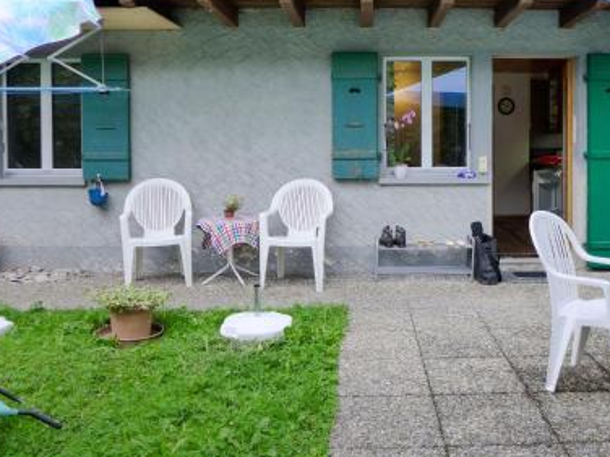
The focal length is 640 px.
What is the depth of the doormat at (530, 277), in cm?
623.8
